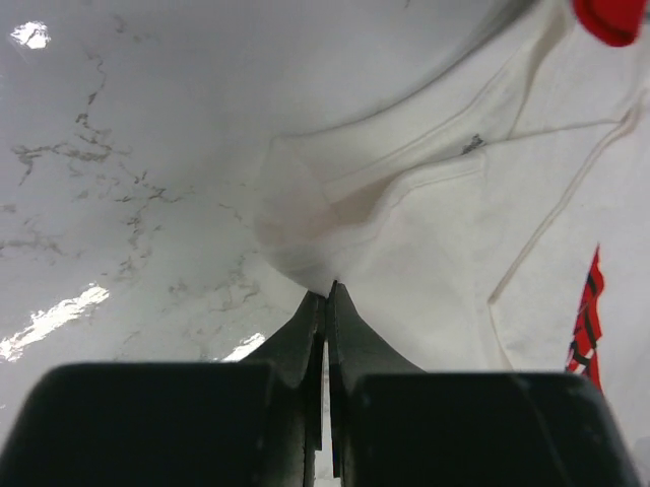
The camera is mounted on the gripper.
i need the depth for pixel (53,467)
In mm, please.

29

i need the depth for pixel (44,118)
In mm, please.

113

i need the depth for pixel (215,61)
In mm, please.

131

